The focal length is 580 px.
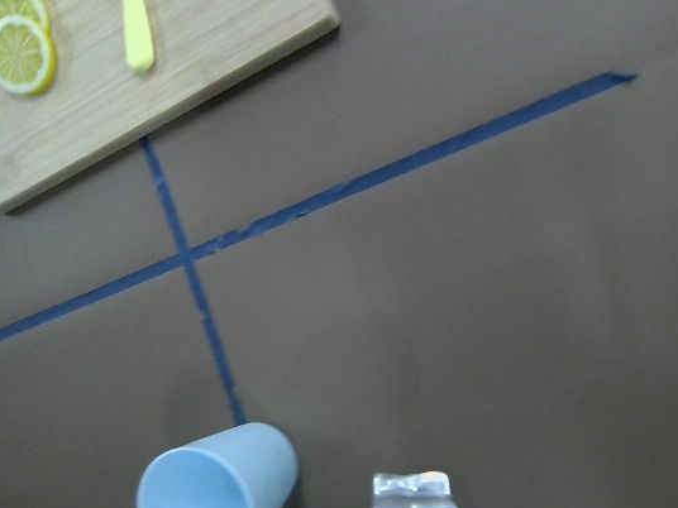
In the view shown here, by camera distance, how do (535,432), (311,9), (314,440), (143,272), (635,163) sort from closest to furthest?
(635,163) → (535,432) → (311,9) → (314,440) → (143,272)

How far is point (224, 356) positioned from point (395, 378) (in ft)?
0.415

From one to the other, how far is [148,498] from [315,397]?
0.385 ft

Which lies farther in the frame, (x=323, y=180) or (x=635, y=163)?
(x=323, y=180)

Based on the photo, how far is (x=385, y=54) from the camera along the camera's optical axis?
37.3 centimetres

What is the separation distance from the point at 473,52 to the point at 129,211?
27.4 centimetres

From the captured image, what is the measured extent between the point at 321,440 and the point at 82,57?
0.329 m

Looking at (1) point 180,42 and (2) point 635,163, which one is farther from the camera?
(1) point 180,42

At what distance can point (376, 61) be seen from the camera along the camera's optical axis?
0.375m

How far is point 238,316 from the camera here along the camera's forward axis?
1.373 feet

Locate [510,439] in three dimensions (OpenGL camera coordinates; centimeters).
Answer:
(10.4, -11.3, -35.5)

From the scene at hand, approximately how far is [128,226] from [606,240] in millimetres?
335

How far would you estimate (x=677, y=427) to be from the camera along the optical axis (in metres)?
0.322

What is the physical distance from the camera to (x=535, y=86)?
34.1 centimetres

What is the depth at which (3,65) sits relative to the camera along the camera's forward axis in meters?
0.453

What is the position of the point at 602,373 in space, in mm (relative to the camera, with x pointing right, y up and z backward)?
(153, -69, -335)

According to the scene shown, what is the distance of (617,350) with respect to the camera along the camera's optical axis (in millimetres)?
331

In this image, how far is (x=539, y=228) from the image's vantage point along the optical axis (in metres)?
0.344

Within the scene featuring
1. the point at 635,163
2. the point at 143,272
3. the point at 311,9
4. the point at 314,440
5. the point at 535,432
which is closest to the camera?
the point at 635,163

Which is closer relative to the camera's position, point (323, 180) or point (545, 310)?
point (545, 310)

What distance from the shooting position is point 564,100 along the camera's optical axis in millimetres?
335

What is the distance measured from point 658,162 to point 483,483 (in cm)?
21.7

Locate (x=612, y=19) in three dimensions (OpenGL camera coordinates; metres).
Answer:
(0.156, 0.134, -0.325)
